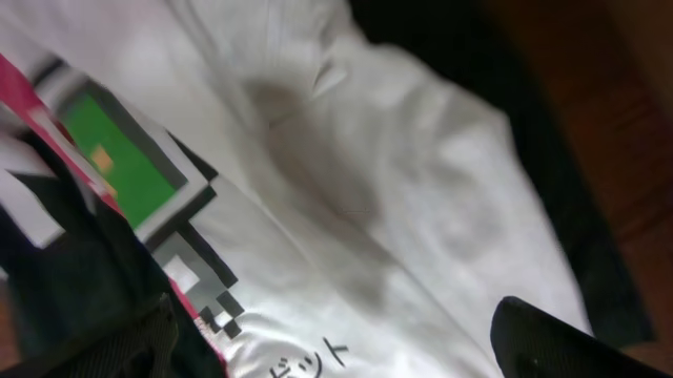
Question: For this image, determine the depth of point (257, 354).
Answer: about 156 mm

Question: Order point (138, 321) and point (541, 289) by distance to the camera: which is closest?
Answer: point (138, 321)

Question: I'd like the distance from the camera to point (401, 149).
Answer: about 178 mm

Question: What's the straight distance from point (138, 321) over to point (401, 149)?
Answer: about 138 mm

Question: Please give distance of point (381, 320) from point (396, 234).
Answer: about 42 mm

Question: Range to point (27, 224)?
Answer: about 151 mm

